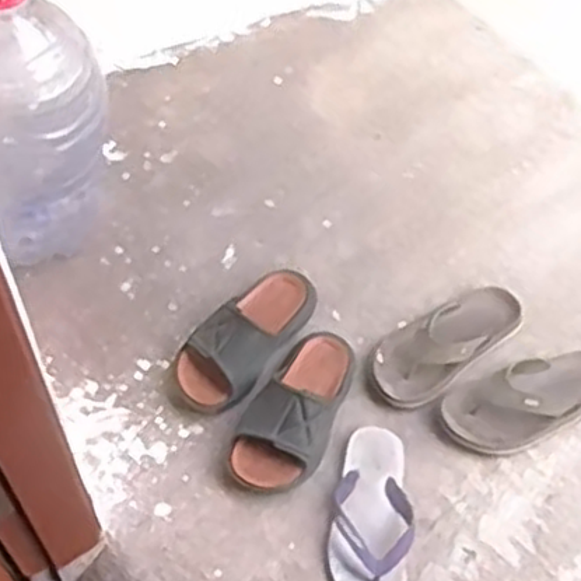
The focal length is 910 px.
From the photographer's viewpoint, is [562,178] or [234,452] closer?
[234,452]

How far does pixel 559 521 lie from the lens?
1161 millimetres

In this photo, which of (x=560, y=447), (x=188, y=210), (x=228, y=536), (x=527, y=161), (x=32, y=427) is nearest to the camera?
(x=32, y=427)

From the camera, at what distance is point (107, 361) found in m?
1.23

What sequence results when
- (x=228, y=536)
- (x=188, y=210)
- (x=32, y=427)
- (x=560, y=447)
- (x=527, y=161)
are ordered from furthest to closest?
1. (x=527, y=161)
2. (x=188, y=210)
3. (x=560, y=447)
4. (x=228, y=536)
5. (x=32, y=427)

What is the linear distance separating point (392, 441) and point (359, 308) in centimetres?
21.6

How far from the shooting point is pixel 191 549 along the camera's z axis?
109.3 centimetres

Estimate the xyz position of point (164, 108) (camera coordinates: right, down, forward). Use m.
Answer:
(-0.206, -0.295, 1.493)

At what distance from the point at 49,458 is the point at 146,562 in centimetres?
28.8

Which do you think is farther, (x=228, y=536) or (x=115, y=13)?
(x=115, y=13)

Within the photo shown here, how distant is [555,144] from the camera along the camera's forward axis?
61.24 inches

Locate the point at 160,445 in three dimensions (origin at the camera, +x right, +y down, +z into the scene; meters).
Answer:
(-0.169, 0.203, 1.169)

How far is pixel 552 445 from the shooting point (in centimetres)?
123.8

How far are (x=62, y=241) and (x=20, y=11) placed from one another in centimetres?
37.7

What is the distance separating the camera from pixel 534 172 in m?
1.52

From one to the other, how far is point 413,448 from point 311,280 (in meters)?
0.29

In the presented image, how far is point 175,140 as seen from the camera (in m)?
1.46

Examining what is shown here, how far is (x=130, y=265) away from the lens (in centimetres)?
133.0

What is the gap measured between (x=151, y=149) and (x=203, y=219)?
159 mm

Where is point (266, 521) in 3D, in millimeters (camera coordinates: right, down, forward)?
(-30, 288, 1119)

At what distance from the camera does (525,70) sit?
1.68 m

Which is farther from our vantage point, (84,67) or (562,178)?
(562,178)

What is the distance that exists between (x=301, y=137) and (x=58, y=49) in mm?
488
